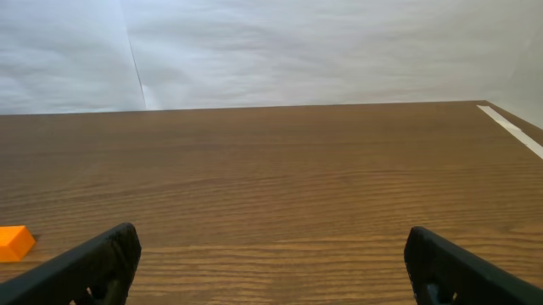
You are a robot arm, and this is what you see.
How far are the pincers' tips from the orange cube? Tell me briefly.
13.1 inches.

